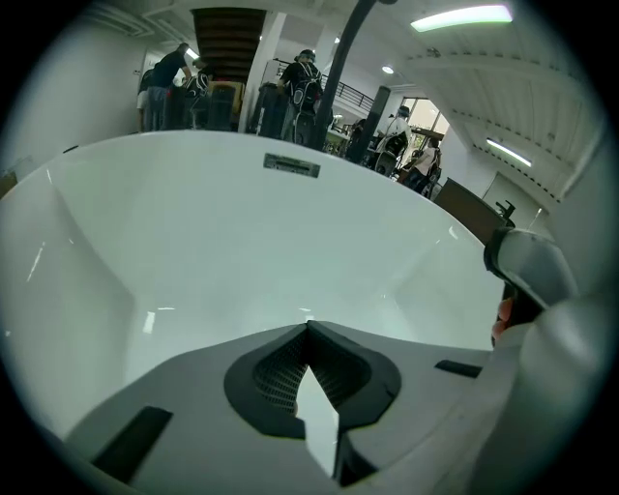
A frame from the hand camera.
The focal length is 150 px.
distance camera to point (203, 213) = 283 mm.
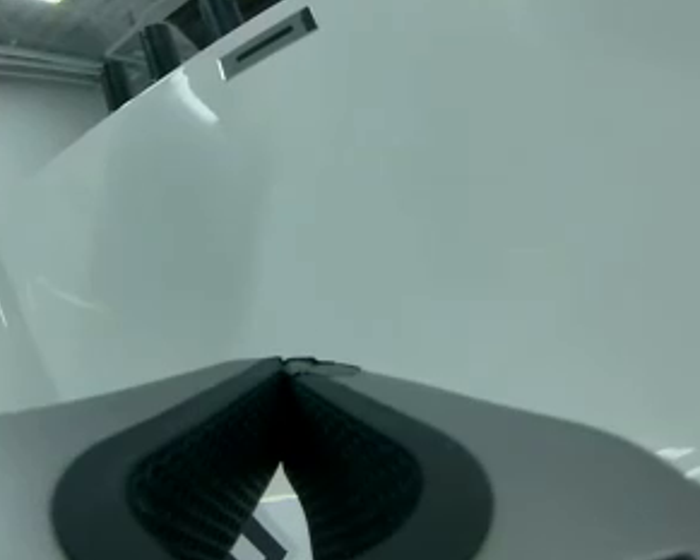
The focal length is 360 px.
distance camera to point (58, 246) = 454 mm.
